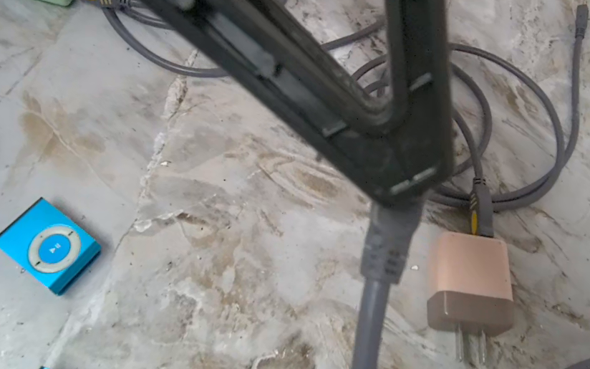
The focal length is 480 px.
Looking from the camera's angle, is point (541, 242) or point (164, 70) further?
point (164, 70)

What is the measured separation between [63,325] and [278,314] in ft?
0.333

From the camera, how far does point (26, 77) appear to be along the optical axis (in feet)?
1.012

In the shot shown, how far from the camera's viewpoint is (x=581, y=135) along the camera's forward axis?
0.319m

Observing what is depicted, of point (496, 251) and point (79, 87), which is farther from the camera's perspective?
point (79, 87)

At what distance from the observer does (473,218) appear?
27.6 cm

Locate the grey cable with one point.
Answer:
(369, 330)

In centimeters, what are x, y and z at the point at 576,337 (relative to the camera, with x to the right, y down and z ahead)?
(16.2, 8.1, 26.0)

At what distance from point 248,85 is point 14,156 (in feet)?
0.839

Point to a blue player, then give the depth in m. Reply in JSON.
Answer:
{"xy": [47, 244], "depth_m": 0.256}

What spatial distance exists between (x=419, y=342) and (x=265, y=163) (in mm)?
129

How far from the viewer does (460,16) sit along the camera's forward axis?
1.172ft

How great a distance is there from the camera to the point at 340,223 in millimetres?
281

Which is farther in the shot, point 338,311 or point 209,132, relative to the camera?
point 209,132

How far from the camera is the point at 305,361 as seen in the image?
0.249 metres

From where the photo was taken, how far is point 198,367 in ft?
0.810

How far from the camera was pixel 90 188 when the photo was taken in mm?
282

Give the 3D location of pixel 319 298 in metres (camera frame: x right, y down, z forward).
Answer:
(0.015, 0.056, 0.262)

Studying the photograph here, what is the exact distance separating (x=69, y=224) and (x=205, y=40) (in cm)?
21.6
